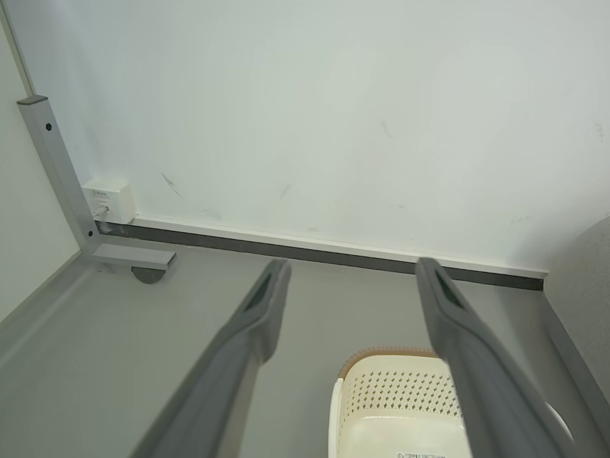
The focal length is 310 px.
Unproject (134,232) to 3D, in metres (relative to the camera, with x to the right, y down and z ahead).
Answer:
(-0.434, 0.010, 0.851)

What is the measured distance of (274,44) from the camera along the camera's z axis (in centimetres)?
58.3

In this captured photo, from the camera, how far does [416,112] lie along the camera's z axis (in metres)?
0.600

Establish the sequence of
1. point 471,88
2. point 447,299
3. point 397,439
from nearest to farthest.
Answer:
point 447,299, point 397,439, point 471,88

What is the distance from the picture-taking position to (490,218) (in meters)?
0.696

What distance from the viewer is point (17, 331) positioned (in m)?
0.594

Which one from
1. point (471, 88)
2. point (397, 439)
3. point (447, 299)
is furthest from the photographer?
point (471, 88)

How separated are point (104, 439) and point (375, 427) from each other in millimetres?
418

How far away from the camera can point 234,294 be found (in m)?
0.730

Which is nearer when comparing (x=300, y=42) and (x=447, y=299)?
(x=447, y=299)

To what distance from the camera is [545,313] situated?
624 millimetres

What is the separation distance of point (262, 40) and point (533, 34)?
0.476 m

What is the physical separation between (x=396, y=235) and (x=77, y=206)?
68.5cm

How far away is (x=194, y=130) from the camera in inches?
27.43

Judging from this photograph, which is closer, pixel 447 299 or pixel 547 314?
pixel 447 299

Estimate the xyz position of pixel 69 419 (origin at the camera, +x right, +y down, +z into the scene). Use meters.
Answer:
(-0.367, 0.297, 0.501)

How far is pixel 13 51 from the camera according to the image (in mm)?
522

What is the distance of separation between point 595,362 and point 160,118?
3.127ft

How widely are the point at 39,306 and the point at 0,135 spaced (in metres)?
0.315

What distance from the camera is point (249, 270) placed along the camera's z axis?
0.801m

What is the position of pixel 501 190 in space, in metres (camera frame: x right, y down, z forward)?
(0.442, -0.088, 0.654)

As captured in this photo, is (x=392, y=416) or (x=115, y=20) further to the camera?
(x=115, y=20)

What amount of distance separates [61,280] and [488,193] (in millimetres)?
926
